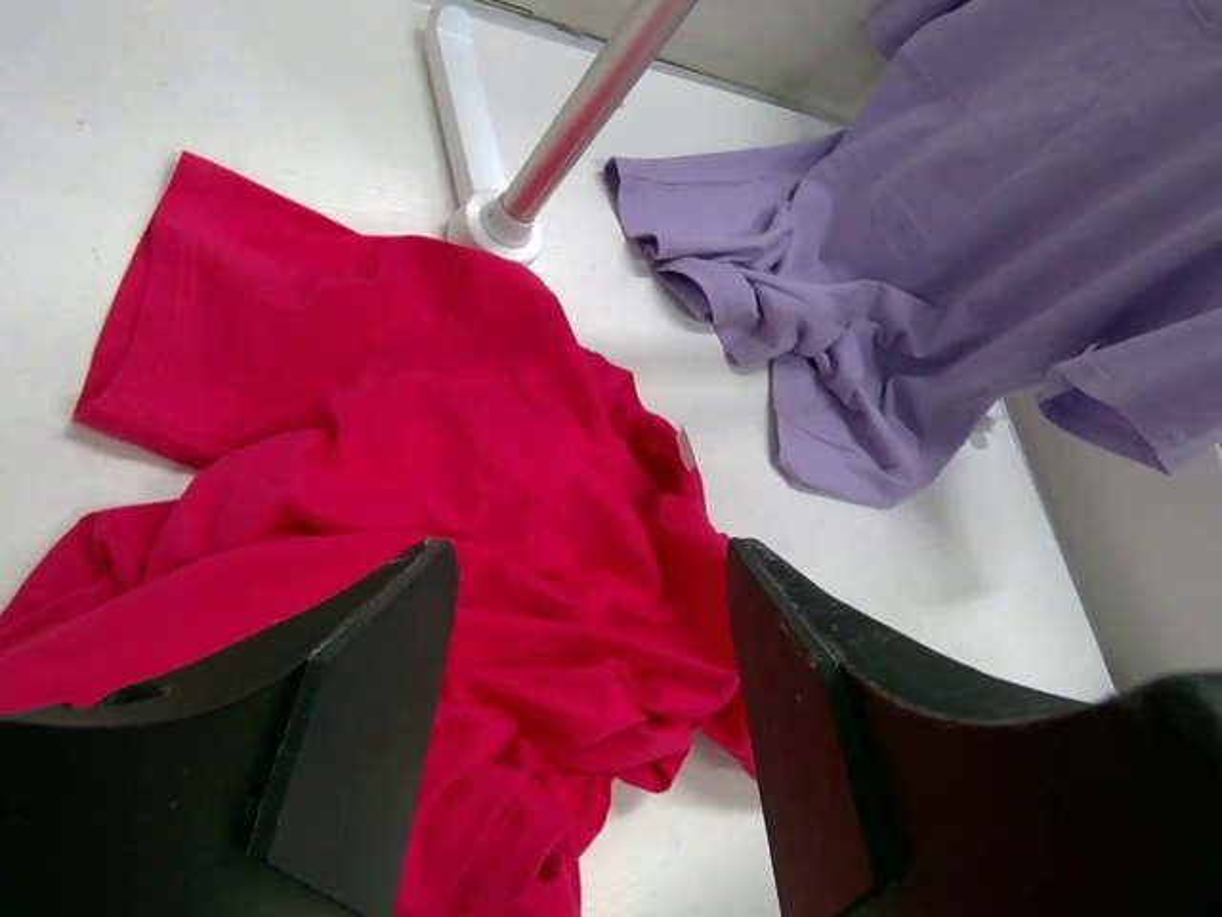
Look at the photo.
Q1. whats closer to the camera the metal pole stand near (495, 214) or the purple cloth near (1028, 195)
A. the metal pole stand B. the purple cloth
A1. A. the metal pole stand

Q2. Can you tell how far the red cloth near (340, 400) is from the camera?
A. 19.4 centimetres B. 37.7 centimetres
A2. B. 37.7 centimetres

